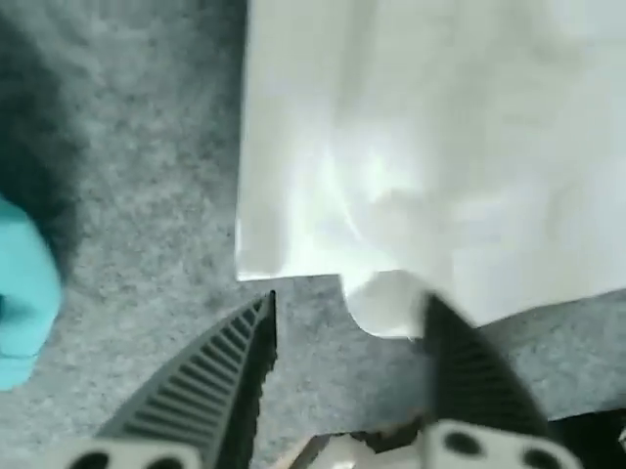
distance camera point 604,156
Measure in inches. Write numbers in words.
five inches
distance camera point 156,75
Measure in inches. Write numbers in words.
four inches
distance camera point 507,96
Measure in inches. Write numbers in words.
five inches
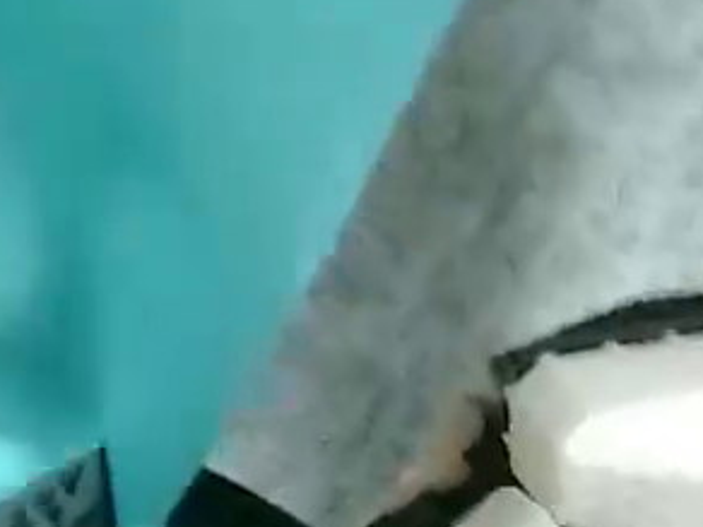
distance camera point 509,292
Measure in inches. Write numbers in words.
seven inches
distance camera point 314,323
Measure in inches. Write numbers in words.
six inches
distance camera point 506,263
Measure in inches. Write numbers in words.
seven inches
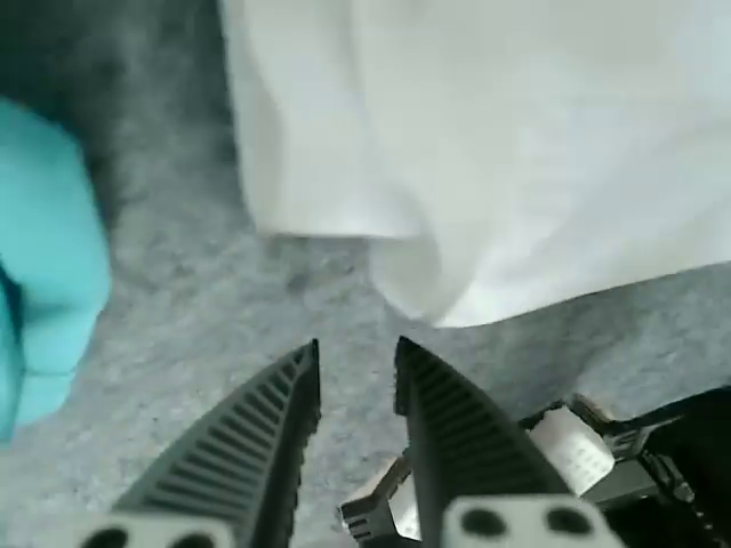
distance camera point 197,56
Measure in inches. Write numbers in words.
four inches
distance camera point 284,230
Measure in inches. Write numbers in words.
five inches
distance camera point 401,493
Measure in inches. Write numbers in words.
nine inches
